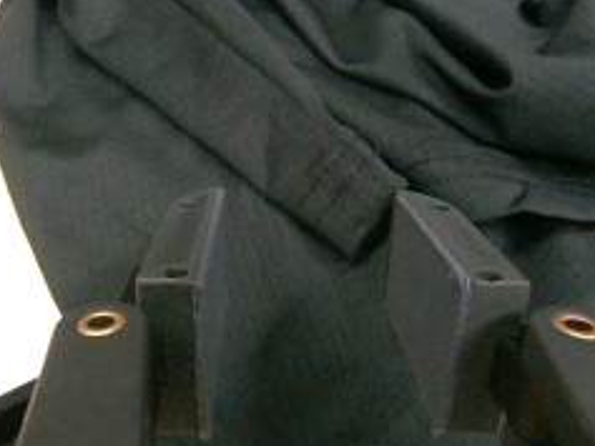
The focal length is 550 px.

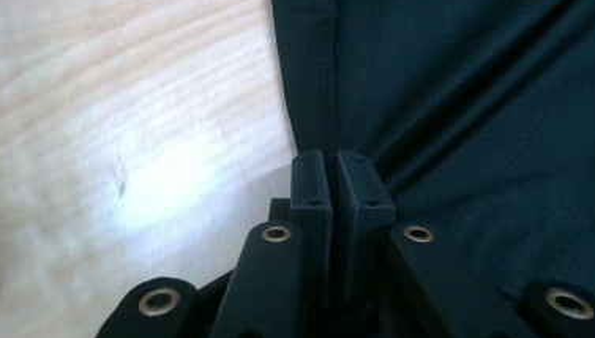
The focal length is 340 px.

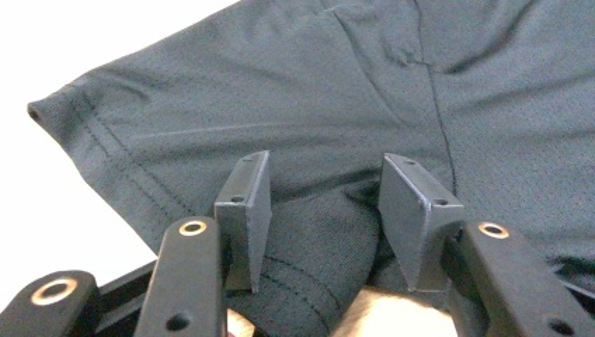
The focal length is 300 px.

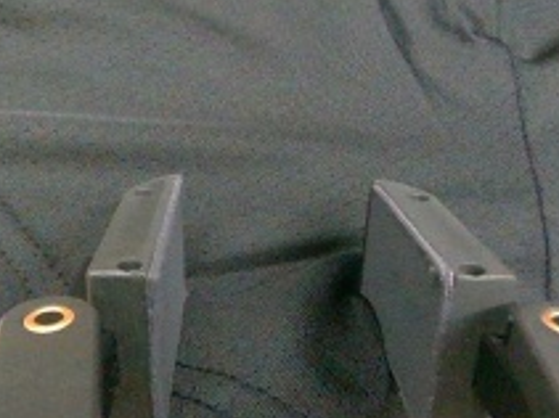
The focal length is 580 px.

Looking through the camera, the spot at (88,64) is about 12.2cm away.
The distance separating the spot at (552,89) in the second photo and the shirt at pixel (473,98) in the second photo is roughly 3.3cm.
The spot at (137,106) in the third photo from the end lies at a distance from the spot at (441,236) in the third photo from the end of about 11.0cm.
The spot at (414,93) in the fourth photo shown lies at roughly 13.5cm from the camera.
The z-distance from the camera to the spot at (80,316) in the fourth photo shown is 6.8cm.
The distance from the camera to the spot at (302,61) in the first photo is 16.5cm.
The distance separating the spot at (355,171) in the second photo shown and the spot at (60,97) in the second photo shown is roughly 11.2cm.
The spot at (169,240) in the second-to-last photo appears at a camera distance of 6.6cm.
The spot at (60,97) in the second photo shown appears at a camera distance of 12.5cm.
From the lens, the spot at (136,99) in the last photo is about 11.8cm away.
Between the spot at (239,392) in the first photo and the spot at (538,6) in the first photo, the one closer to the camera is the spot at (239,392) in the first photo.
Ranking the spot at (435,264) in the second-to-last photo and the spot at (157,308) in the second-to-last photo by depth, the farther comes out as the spot at (435,264) in the second-to-last photo.
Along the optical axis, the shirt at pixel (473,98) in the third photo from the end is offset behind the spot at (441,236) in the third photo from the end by 5.0cm.
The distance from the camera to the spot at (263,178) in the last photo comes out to 11.0cm.
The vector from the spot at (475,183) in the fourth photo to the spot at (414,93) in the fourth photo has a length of 2.7cm.
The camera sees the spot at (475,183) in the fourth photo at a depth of 12.2cm.
